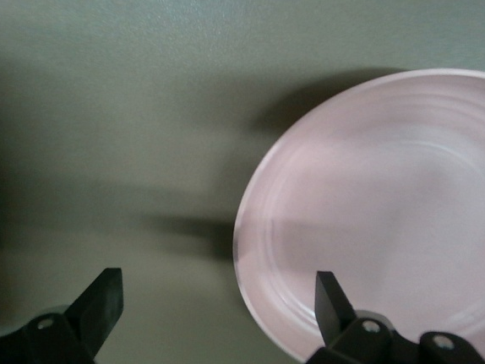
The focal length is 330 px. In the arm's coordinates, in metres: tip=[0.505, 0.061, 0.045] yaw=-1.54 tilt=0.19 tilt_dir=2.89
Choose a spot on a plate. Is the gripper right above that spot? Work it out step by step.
Plate: at (381, 191)
Spot straight below the gripper: (228, 236)
Offset right in the image ≈ 0.095 m
Offset up in the image ≈ 0.033 m
Image right, in the arm's axes = (cos(yaw), sin(yaw)) = (cos(-1.54), sin(-1.54)) = (0.031, -1.000)
Image up, in the arm's axes = (-sin(yaw), cos(yaw)) = (1.000, 0.031)
Move = offset right × image right + offset up × image up = 0.095 × (0.031, -1.000) + 0.033 × (1.000, 0.031) = (0.036, -0.094) m
New position = tip + move = (0.505, 0.061) + (0.036, -0.094) = (0.541, -0.033) m
Distance to move = √(0.036² + (-0.094)²) = 0.101 m
Lined up (within 0.02 m)? 0.101 ≥ 0.02, so no
